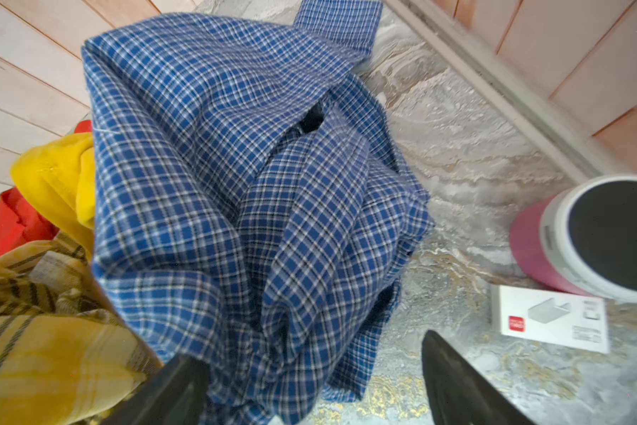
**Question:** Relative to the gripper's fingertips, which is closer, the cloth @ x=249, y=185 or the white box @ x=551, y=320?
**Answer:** the cloth

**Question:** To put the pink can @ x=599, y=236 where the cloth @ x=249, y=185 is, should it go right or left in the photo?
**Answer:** left

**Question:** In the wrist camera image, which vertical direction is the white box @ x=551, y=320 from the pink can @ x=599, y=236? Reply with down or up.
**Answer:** down

